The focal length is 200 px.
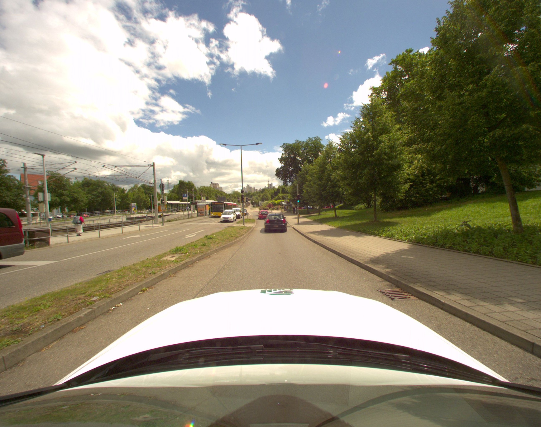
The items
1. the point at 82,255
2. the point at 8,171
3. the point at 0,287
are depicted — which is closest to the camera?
the point at 0,287

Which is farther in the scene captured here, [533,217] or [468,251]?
[533,217]

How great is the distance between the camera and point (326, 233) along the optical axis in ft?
41.0

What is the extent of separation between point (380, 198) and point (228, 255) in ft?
63.8

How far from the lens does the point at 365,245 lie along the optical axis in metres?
8.14

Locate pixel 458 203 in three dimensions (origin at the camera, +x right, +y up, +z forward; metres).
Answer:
(14.41, 0.67, 15.80)

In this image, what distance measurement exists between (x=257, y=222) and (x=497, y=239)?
21307 millimetres

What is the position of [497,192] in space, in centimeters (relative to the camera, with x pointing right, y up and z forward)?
(1769, 159, 1607)

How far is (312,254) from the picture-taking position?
24.2ft

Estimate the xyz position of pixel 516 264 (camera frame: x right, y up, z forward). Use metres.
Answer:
(5.68, -1.20, 4.74)

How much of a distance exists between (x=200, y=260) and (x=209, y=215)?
126ft

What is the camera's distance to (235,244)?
9.90m

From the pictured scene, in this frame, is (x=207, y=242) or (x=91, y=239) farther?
(x=91, y=239)

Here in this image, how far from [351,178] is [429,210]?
23.2ft

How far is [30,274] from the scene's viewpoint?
547cm

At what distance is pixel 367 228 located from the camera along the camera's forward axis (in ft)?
41.2

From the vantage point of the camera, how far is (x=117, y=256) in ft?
24.6

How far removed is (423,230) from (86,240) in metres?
18.2

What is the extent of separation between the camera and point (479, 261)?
16.8 ft

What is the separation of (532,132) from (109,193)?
5349 cm

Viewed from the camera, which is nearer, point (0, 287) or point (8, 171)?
point (0, 287)

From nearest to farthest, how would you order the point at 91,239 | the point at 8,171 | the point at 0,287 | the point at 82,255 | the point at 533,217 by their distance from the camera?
the point at 0,287, the point at 82,255, the point at 533,217, the point at 91,239, the point at 8,171

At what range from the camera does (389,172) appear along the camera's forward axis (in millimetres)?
13072
